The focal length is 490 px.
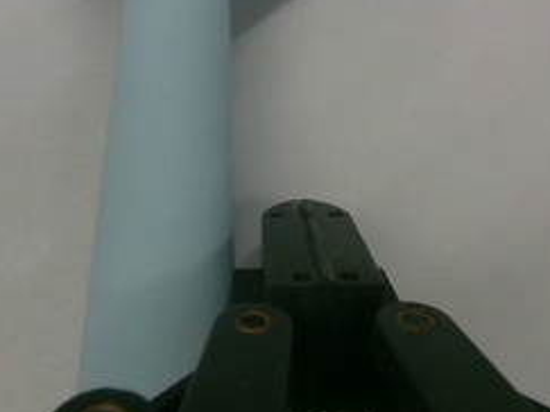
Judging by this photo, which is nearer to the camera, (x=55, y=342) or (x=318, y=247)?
(x=318, y=247)

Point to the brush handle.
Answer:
(170,189)

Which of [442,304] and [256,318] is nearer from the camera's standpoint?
[256,318]

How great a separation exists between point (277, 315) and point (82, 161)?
0.246 ft

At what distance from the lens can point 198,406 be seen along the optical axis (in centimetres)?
5.3

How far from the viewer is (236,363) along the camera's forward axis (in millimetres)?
60

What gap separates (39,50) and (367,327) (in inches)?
4.19

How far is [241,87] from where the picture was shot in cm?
12.4

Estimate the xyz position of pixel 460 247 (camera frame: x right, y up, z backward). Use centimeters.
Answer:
(4.4, -1.0, -11.8)

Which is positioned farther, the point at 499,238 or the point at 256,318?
the point at 499,238

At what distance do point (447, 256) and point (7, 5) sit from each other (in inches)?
5.06

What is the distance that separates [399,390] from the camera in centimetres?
6.3

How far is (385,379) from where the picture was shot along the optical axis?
0.068 metres

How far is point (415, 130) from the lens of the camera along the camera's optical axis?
12.2 centimetres

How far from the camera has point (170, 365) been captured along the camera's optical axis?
0.277 feet

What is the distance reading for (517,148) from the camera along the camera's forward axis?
0.121m

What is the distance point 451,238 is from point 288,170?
0.139 ft

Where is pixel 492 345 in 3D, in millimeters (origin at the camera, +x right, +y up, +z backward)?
(50, -32, -115)
